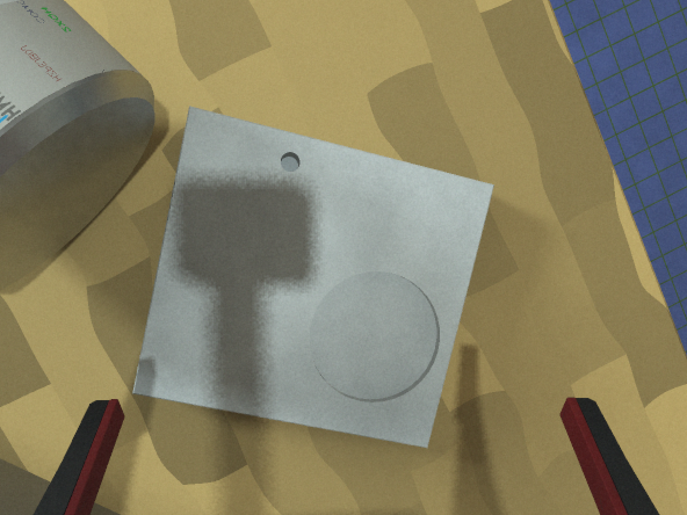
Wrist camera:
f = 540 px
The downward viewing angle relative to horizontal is 82°.
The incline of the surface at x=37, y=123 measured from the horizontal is 51°.
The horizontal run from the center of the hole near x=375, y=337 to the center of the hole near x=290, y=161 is 3 inches.
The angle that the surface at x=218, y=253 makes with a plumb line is 90°.
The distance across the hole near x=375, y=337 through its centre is 2 inches.
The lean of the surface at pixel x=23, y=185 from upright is 0°.
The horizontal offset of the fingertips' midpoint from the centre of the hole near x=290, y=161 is 3 inches.
